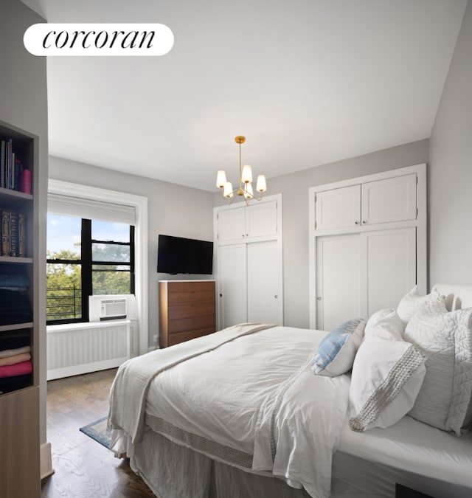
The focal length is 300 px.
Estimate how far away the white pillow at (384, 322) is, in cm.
161.3
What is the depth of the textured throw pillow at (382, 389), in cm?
115.2
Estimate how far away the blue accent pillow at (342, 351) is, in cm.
164.1
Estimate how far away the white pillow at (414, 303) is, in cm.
188.9
